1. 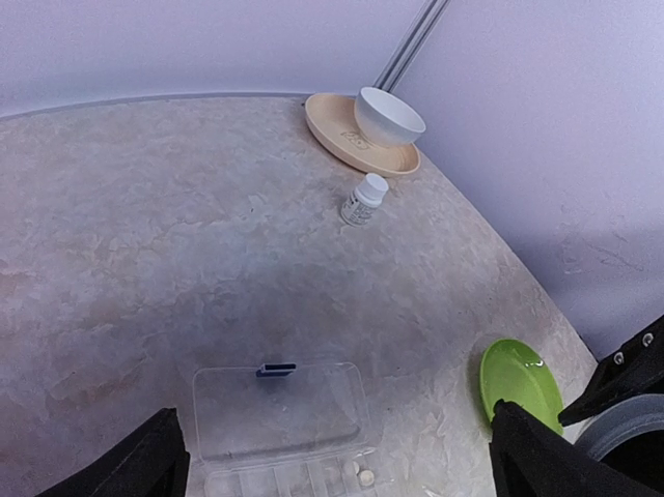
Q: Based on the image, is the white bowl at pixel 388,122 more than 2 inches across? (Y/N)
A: Y
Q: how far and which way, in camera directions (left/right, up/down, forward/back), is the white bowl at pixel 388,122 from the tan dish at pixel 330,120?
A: right by 3 inches, down by 1 inch, back by 2 inches
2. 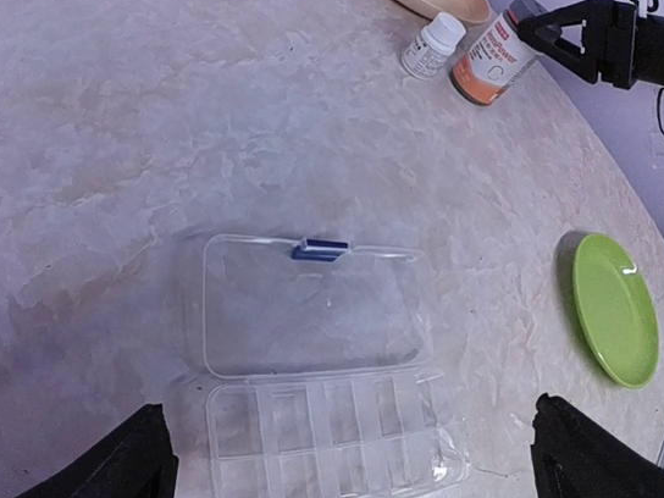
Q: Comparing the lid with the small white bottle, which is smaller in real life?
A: the small white bottle
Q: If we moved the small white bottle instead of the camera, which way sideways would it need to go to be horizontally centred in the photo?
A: left
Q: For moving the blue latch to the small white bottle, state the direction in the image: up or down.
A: up
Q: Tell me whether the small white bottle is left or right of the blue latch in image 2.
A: right
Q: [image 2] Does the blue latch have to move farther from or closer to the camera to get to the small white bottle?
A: farther
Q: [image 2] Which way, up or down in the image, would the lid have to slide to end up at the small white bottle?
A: up
